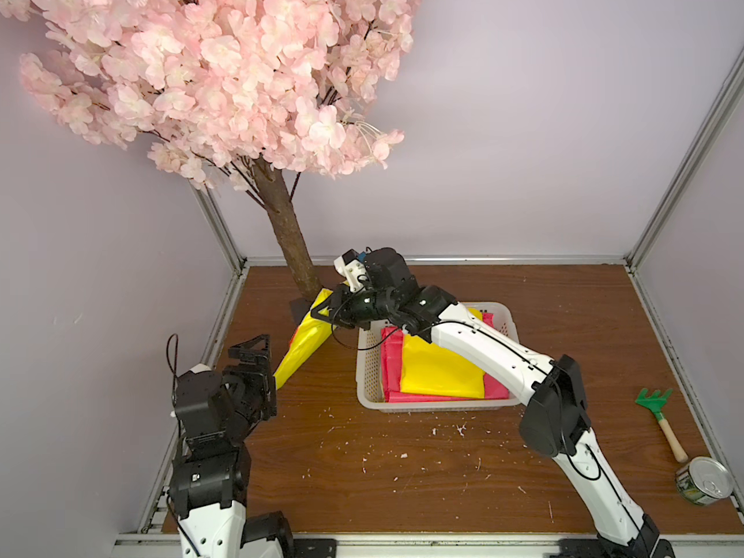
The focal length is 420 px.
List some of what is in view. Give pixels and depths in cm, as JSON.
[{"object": "pink cherry blossom tree", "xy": [277, 81], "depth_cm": 51.3}]
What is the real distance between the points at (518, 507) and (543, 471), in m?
0.096
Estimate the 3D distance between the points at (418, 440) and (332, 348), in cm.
31.3
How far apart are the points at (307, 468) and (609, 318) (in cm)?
83.1
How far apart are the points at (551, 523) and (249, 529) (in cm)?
54.2
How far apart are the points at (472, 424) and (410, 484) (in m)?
0.181
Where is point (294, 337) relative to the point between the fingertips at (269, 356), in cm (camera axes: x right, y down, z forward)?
3.1, -2.9, 5.1
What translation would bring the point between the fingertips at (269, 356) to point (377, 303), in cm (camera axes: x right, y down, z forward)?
19.6, -9.5, -2.1
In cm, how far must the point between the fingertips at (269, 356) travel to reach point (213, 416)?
21.9
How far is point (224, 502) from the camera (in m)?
0.493
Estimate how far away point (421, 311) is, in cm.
64.7
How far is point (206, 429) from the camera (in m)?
0.530
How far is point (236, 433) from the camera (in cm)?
58.6
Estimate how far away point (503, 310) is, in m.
0.989
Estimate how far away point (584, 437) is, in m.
0.607
